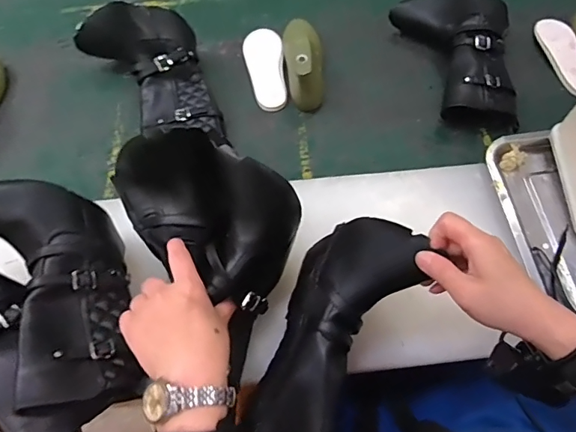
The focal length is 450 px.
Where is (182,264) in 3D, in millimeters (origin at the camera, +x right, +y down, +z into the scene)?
(-91, 43, 415)

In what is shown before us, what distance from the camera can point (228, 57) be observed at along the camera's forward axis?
0.762m

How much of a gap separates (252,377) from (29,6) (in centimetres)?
80.0

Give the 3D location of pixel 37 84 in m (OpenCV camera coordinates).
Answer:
(-0.395, -0.210, 0.790)

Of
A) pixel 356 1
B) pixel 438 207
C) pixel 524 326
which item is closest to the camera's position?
pixel 524 326

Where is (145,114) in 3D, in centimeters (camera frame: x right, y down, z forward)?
(-20.2, -14.7, 69.3)

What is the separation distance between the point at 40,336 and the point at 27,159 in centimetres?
38.0

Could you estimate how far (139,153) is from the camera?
18.85 inches

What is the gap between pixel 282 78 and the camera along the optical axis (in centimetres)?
72.7

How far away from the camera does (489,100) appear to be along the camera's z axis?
620mm

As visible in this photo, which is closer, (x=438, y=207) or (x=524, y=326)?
(x=524, y=326)

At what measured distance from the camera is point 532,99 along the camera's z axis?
0.729 m

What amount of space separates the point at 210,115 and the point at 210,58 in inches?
5.52

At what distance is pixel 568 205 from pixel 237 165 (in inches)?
16.01

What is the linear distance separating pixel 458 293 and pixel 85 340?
347 mm

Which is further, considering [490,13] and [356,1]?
[356,1]

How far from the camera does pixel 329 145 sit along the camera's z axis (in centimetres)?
66.1

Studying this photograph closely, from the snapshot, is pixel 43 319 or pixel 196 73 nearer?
pixel 43 319

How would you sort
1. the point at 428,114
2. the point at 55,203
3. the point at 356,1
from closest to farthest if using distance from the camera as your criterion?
the point at 55,203
the point at 428,114
the point at 356,1

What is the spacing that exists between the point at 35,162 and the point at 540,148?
715mm

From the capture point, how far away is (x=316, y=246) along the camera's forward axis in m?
0.491

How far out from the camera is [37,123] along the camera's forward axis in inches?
29.64

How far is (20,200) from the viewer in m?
0.484
